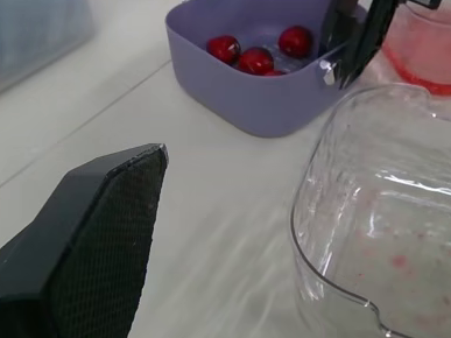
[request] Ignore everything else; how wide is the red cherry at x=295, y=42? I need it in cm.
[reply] Maybe 3.1 centimetres.
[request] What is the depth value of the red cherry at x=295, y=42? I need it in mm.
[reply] About 409 millimetres from the camera.
